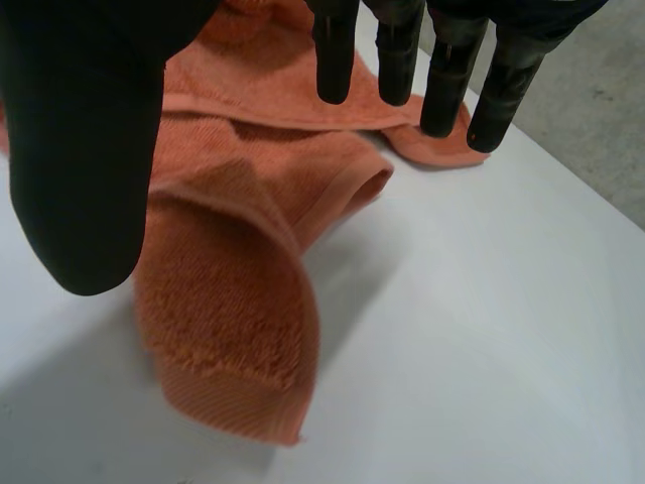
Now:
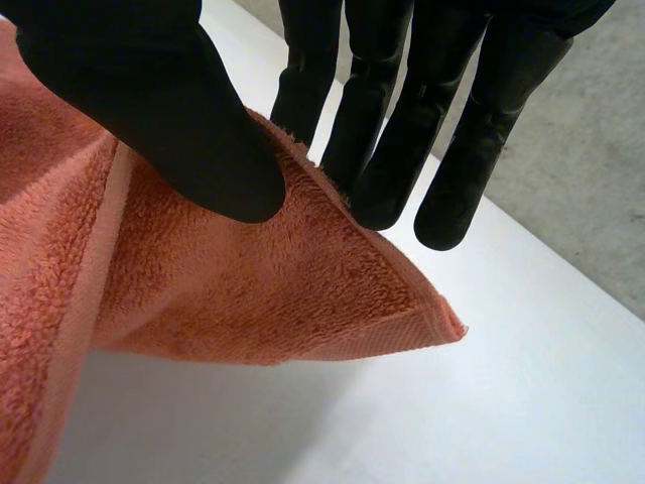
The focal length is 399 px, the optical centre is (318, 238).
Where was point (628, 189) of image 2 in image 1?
[593, 65]
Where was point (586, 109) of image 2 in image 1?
out of view
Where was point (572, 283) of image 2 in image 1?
[538, 158]
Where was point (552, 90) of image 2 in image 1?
out of view
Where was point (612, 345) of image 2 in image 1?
[568, 205]
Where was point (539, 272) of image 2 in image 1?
[509, 146]
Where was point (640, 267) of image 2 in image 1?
[598, 142]
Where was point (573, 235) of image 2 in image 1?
[541, 115]
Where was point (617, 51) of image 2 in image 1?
out of view
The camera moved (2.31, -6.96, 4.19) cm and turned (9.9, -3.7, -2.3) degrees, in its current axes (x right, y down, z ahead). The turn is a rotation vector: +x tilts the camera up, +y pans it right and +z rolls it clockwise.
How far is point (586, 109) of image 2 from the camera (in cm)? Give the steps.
Same point in image 1: out of view, so can't triangulate
Depth ≈ 55.3 cm
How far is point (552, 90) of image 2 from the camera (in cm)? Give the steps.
Same point in image 1: out of view, so can't triangulate
Depth ≈ 56.8 cm
